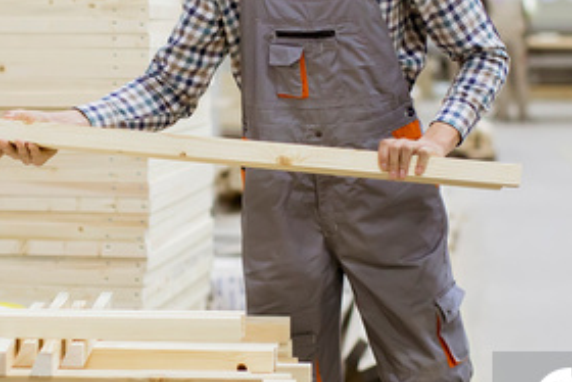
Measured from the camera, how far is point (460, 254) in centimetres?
851

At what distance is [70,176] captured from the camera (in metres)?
4.65

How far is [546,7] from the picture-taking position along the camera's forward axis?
19988mm

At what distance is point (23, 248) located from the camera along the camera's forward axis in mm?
4671

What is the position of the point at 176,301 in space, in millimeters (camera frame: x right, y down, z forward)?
(-452, 454, 5216)

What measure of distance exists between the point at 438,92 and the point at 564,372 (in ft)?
52.8

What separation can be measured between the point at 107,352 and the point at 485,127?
10395 mm

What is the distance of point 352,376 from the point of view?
224 inches

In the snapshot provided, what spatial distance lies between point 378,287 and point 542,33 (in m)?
17.3

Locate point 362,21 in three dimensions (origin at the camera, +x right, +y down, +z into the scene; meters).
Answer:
(0.18, -0.40, 3.00)

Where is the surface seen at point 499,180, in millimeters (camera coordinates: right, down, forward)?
(468, -24, 2841)

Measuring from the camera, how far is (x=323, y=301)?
10.3 feet

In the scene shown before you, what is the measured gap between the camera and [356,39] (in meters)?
3.00

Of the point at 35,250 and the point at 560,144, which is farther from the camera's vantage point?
the point at 560,144

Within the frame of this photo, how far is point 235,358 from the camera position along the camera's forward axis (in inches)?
104

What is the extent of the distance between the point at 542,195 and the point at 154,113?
325 inches

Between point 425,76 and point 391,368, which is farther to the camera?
point 425,76

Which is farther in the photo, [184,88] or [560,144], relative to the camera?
[560,144]

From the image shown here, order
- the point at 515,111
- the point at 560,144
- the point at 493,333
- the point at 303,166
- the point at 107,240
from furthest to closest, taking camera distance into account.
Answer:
the point at 515,111 → the point at 560,144 → the point at 493,333 → the point at 107,240 → the point at 303,166

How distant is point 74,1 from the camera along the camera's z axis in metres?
4.58

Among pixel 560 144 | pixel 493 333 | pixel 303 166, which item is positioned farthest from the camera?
pixel 560 144

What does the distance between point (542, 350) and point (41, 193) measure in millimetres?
2803

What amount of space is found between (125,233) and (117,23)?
2.55 ft
